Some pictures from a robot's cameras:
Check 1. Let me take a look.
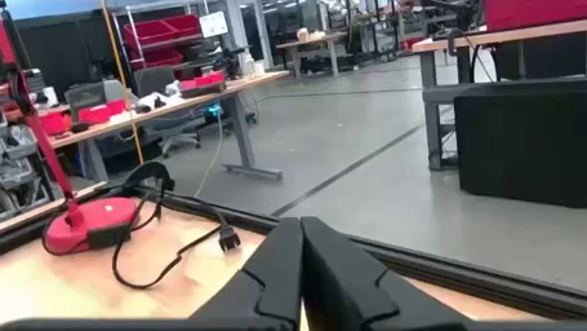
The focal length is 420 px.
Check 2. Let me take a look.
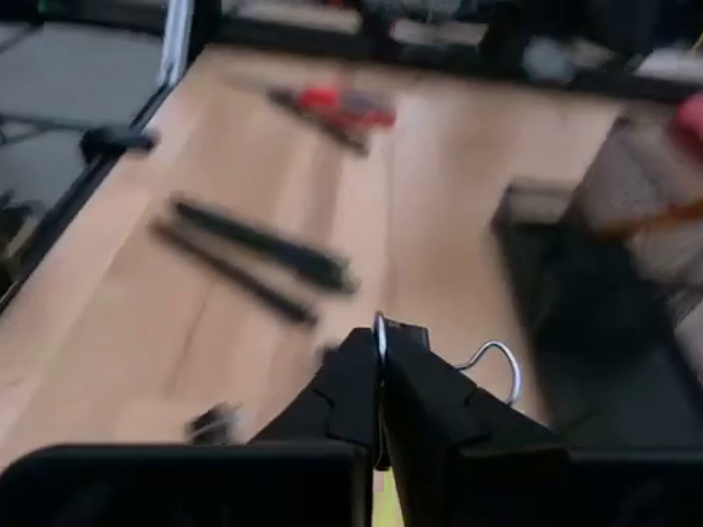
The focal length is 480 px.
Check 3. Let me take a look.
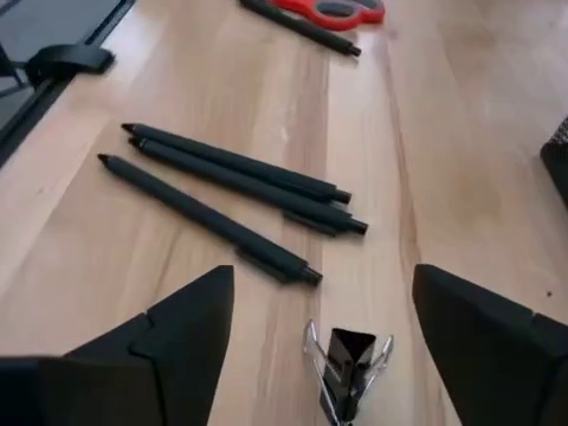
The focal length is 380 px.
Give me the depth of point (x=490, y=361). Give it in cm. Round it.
7
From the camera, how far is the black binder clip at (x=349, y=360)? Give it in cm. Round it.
12
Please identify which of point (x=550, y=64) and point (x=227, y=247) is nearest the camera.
point (x=227, y=247)
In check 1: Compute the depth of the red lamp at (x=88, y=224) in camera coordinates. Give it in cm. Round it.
59
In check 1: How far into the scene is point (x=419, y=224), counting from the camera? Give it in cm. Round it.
204
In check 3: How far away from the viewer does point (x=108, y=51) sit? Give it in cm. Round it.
27
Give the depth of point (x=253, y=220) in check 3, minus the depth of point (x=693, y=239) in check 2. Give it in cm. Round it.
-8
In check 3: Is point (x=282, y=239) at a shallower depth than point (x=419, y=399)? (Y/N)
N
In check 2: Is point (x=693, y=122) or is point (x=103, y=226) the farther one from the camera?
point (x=693, y=122)
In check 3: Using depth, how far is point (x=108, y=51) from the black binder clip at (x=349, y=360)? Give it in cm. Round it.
27
